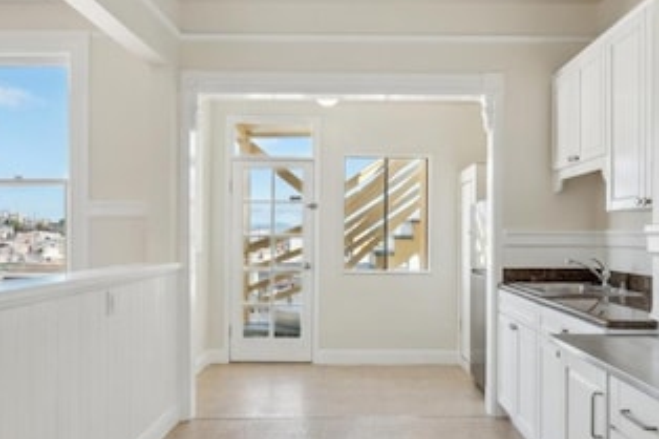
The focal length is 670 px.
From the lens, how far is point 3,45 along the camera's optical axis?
4.76 m

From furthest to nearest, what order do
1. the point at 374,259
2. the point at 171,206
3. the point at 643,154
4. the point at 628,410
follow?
the point at 374,259 > the point at 171,206 > the point at 643,154 > the point at 628,410

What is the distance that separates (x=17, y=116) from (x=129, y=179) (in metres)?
0.93

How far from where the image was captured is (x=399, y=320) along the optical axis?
6.53m

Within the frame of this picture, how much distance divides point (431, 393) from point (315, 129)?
2771 millimetres

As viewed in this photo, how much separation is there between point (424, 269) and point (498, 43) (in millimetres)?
2550

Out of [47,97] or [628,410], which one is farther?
[47,97]

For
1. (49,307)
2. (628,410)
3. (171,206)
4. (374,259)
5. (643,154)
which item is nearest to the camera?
(628,410)

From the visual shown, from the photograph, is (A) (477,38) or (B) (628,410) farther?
(A) (477,38)

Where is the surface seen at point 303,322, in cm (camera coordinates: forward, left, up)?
(662, 25, -102)

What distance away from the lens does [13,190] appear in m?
4.81

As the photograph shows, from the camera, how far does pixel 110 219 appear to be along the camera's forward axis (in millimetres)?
4701

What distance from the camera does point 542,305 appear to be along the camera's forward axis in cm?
350

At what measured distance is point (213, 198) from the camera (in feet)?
21.8

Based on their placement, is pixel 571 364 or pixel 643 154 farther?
pixel 643 154

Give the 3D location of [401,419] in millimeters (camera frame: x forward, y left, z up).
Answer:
(4590, -506, -1383)

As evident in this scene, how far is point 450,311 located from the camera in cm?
650

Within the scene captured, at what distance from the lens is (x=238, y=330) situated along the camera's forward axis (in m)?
6.65

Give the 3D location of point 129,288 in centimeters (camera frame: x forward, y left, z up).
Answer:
(365, 107, -37)

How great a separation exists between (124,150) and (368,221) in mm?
2668

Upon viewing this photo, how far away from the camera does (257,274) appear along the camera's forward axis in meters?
6.65

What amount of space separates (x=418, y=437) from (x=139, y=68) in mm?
3064

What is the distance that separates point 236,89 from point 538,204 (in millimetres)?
2262
